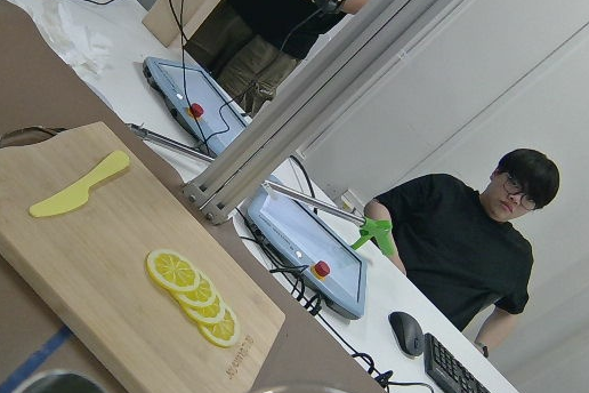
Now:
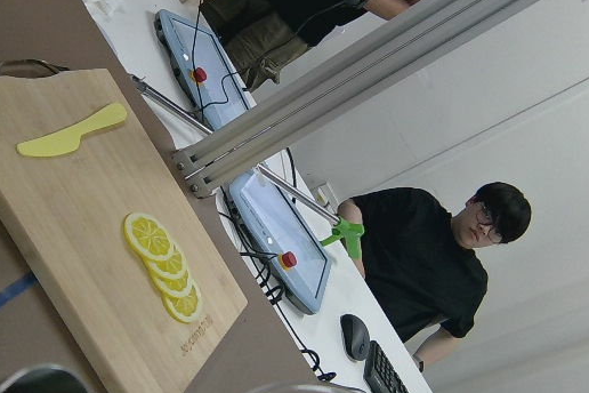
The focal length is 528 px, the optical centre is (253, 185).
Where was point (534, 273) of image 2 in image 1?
[579, 232]
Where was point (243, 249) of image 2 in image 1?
[273, 266]
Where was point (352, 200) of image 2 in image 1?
[376, 199]
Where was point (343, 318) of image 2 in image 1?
[390, 316]
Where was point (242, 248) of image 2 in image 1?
[272, 266]
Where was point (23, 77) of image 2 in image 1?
[24, 145]
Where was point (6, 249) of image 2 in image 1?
[36, 308]
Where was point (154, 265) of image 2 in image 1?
[183, 296]
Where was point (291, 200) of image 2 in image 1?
[313, 211]
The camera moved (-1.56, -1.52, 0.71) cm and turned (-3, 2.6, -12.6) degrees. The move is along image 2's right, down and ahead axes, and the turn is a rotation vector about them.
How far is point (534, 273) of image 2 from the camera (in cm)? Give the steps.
Match in image 1: (579, 232)
Lens distortion: small
Corrected for the turn = (579, 232) rotated by (3, -2.6, 12.6) degrees = (531, 269)
Parallax in y = 269 - 273 = -4 px, too small to triangulate
Depth by eye ~ 251.5 cm
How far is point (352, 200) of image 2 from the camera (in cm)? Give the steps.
Match in image 1: (376, 199)
Lens distortion: small
Corrected for the turn = (376, 199) rotated by (3, -2.6, 12.6) degrees = (348, 195)
Parallax in y = 195 - 200 = -5 px, too small to triangulate
Depth by eye ~ 190.9 cm
